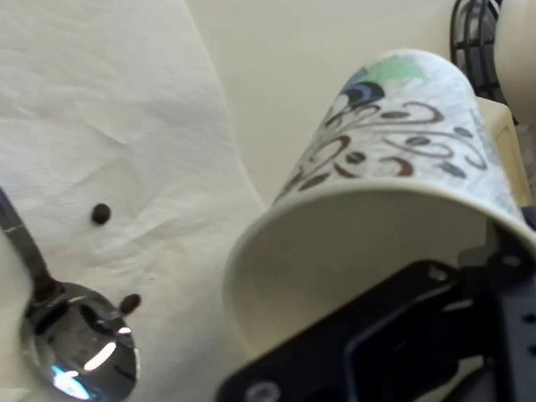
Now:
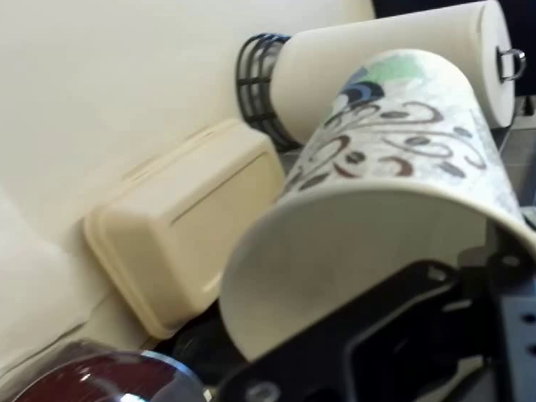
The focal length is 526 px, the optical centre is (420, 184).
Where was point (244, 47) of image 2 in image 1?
[456, 7]
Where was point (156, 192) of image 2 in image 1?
hidden
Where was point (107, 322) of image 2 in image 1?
hidden
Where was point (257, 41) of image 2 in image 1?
[467, 0]
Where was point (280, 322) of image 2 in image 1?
moved
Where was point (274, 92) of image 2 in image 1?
[498, 55]
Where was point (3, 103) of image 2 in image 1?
[245, 49]
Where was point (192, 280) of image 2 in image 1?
hidden
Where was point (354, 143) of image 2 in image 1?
moved
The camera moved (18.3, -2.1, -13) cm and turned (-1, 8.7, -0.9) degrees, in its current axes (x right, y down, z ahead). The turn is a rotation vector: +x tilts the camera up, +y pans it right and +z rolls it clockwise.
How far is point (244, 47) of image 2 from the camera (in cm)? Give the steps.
Match in image 1: (456, 7)
Lens distortion: small
Without the rotation = (456, 7) rotated by (1, -8.7, 0.9) degrees = (379, -3)
Parallax in x = 379 - 244 = 135 px
Pixels from centre = 379 - 420 = -41 px
Depth = (focal length * move right - pixels from centre * move ahead) / parallax = (526 * 18.3 - (-41) * (-13)) / 135 = (9625.8 - 533) / 135 = 9092.8 / 135 = 67.4 cm
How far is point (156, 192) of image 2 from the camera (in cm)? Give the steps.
Match in image 1: hidden, so can't triangulate
Depth: about 49.1 cm
